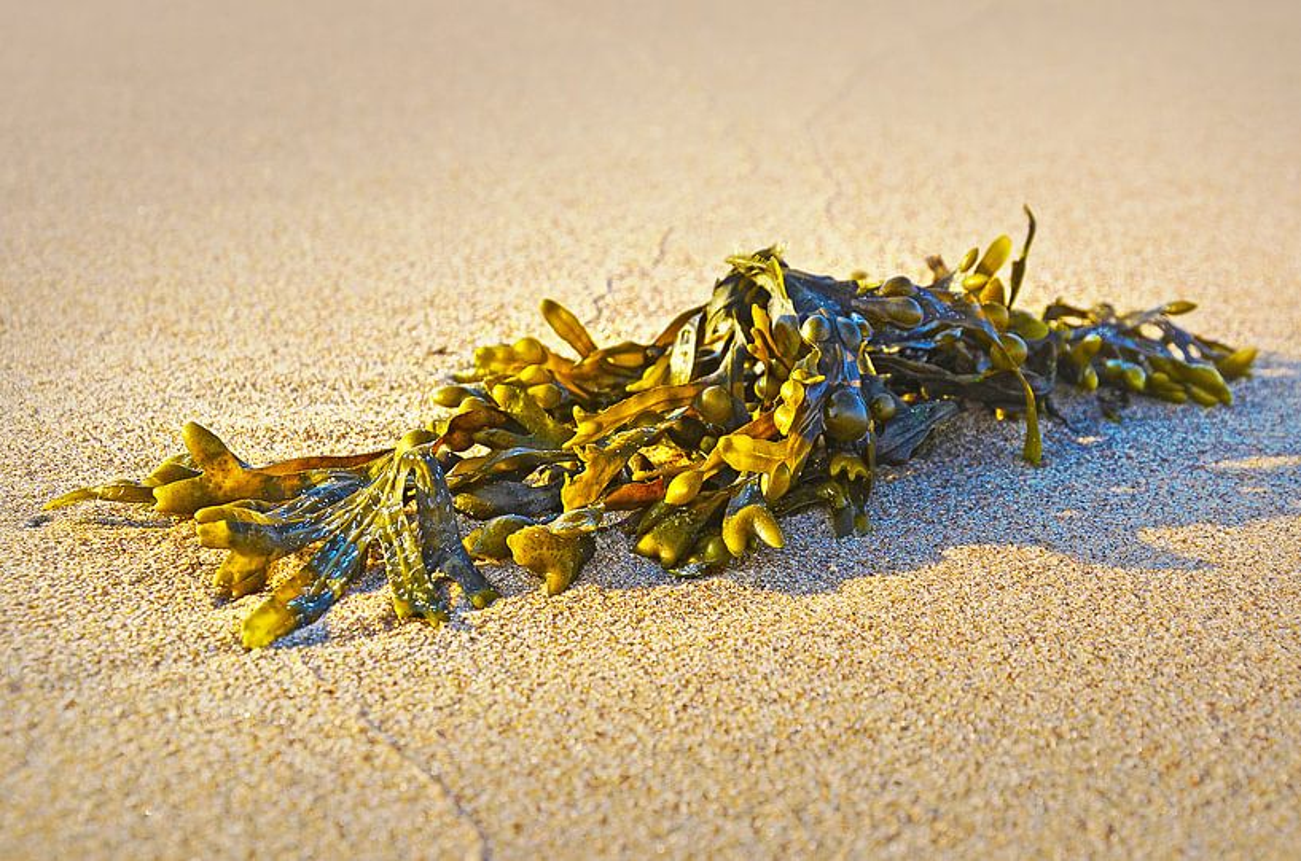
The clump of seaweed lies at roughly 0.603 metres from the camera.
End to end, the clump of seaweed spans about 0.350 metres.
